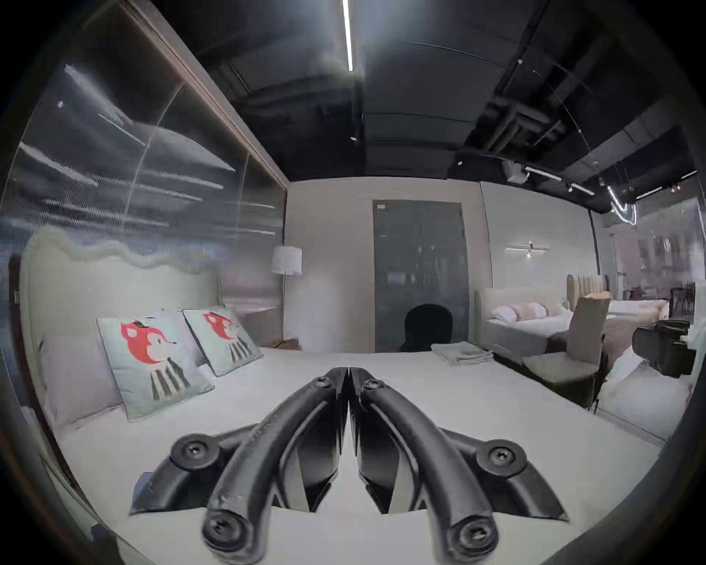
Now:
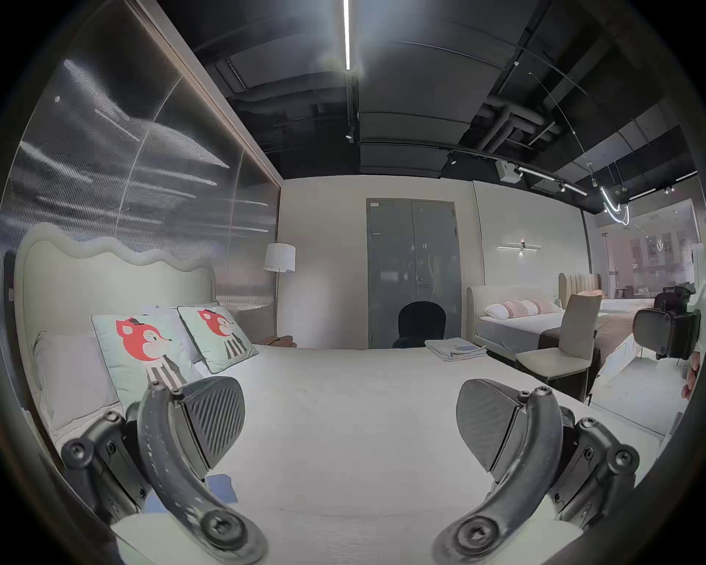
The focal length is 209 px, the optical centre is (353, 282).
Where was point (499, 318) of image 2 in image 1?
[507, 321]
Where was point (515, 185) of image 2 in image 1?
[522, 186]
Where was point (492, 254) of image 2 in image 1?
[500, 256]
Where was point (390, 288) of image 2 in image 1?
[397, 290]
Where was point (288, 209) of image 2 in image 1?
[295, 211]
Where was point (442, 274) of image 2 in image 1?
[450, 276]
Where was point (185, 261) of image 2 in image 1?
[192, 264]
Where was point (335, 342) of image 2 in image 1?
[342, 345]
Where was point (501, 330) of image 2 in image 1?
[508, 333]
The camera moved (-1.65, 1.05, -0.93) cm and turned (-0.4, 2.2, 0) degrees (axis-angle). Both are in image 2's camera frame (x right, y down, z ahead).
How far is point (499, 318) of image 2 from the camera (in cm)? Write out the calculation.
In image 1: (507, 321)
Lens distortion: too large to triangulate
Depth ≈ 232.6 cm
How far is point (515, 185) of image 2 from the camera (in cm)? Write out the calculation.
In image 1: (522, 186)
Lens distortion: too large to triangulate
Depth ≈ 304.4 cm
